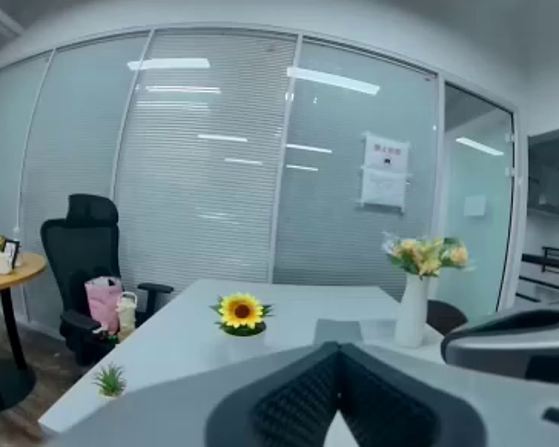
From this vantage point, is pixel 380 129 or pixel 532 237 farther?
pixel 532 237

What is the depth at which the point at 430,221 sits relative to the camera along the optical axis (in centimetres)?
143.0

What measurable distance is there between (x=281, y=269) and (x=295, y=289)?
0.288 metres

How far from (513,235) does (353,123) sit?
1804 millimetres

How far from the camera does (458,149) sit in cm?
152.4

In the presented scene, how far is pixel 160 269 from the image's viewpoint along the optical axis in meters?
1.454

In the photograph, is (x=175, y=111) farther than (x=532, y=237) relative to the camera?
No

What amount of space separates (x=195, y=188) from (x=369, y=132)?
1.171 m

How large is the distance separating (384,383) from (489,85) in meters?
2.646

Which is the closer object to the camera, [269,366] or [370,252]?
[269,366]

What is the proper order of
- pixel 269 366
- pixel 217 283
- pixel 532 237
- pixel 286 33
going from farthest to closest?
pixel 532 237
pixel 286 33
pixel 217 283
pixel 269 366

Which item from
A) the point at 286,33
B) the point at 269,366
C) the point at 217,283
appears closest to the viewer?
the point at 269,366

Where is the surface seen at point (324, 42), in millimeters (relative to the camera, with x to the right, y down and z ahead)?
(256, -1308, 1408)

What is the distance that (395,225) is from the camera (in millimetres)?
1437

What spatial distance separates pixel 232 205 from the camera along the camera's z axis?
1.436 m

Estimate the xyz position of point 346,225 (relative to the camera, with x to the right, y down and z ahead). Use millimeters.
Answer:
(424, 9, 1443)

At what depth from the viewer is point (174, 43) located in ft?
4.589

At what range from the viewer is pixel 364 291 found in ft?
3.794

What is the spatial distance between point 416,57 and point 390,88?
17.61 inches

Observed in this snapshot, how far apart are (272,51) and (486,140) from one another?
1.965m

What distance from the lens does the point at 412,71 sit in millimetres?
1408

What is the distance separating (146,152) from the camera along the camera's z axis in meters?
1.429

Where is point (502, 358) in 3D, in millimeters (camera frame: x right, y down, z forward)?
(108, 71, 71)
